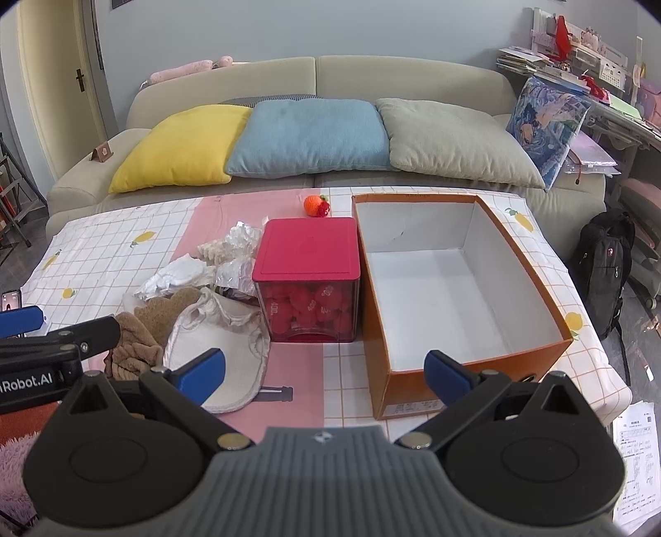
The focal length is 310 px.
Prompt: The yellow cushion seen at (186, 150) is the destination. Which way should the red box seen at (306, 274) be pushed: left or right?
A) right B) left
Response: B) left

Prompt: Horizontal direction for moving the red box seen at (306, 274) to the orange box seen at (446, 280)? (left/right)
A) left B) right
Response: B) right

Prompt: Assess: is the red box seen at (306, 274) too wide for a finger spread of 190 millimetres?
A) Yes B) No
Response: B) No

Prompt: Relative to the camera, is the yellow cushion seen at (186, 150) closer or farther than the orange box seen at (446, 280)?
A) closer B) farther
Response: B) farther

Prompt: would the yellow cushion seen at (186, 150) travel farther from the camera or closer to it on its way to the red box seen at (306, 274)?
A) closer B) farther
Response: A) closer

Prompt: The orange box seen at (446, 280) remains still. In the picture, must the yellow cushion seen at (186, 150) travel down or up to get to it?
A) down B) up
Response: A) down

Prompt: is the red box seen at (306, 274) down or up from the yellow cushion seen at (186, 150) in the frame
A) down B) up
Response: A) down

